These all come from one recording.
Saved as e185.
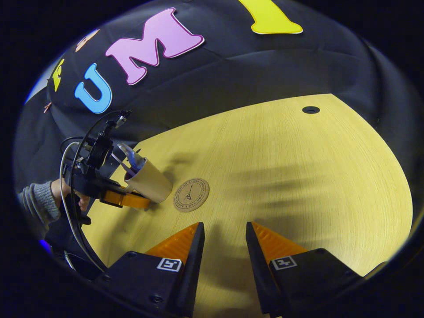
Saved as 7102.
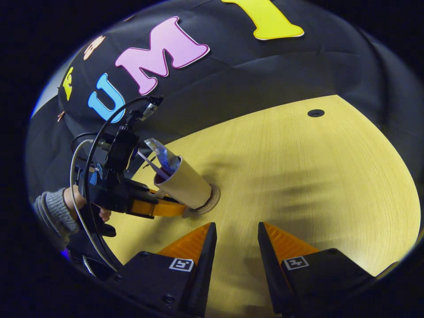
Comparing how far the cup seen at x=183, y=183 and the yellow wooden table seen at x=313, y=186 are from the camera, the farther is the cup.
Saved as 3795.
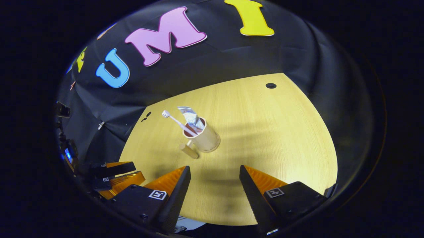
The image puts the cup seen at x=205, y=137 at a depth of 30.0 centimeters.
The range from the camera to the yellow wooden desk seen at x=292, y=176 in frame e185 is 20.6 centimeters.
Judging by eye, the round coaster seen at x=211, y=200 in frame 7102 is 28.6 centimeters from the camera.
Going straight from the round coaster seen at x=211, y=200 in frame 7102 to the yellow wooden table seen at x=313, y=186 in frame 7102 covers 20.1 centimeters.
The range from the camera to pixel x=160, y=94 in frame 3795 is 67.2 centimeters.
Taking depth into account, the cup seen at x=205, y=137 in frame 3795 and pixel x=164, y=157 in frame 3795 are 23.5 centimeters apart.
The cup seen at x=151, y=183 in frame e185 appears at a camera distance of 29.5 centimeters.
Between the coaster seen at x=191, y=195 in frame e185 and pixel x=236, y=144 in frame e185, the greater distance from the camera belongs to pixel x=236, y=144 in frame e185.
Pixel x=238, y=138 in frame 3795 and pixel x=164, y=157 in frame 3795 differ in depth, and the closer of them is pixel x=238, y=138 in frame 3795.
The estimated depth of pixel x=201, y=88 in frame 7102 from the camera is 48.1 centimeters.
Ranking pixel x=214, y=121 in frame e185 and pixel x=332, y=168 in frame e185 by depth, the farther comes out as pixel x=214, y=121 in frame e185.
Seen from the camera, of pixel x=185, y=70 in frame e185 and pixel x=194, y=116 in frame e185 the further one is pixel x=194, y=116 in frame e185.
